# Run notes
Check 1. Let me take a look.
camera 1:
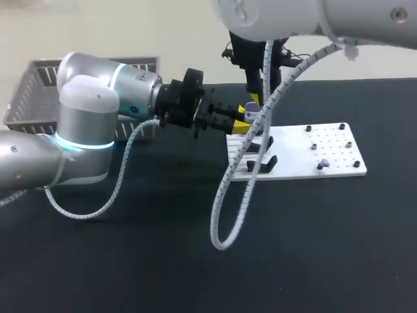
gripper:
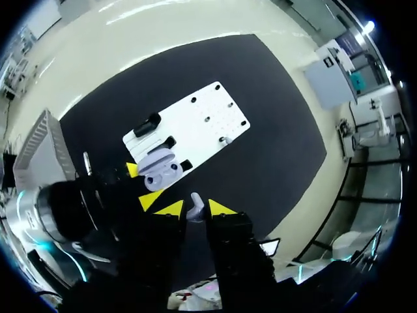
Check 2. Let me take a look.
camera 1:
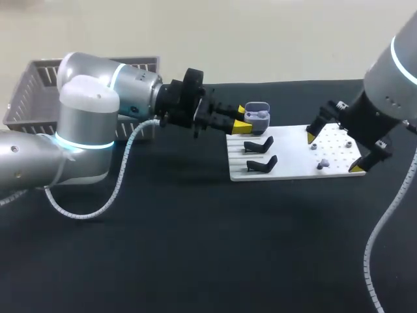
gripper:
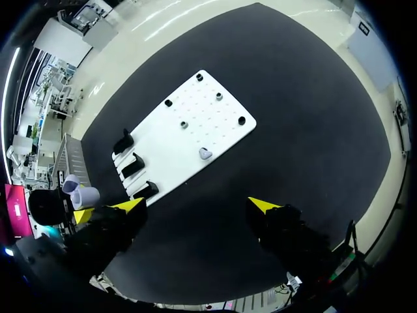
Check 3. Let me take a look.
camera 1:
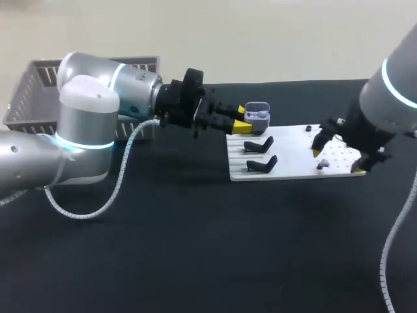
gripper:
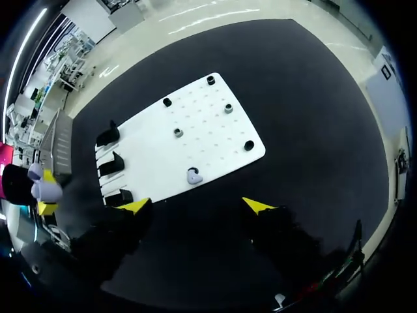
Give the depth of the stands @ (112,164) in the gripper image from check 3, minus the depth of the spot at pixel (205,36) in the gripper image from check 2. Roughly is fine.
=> -71 mm
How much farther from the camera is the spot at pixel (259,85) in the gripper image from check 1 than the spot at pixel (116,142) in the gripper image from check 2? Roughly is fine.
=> 83 mm
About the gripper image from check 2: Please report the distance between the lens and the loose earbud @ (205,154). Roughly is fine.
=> ~202 mm
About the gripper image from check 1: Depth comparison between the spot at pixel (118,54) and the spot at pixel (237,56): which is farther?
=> The spot at pixel (118,54)
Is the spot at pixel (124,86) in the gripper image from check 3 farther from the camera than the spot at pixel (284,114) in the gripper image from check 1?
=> Nope
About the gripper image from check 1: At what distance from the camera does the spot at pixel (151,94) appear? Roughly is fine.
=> ~317 mm
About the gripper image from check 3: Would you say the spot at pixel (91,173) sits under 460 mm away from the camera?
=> Yep
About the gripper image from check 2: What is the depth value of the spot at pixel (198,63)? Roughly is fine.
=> ~263 mm
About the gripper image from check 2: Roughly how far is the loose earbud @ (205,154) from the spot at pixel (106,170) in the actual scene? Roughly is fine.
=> ~292 mm
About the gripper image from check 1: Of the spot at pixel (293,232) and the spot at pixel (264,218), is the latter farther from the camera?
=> Nope
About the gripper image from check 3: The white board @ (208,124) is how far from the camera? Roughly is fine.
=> ~196 mm
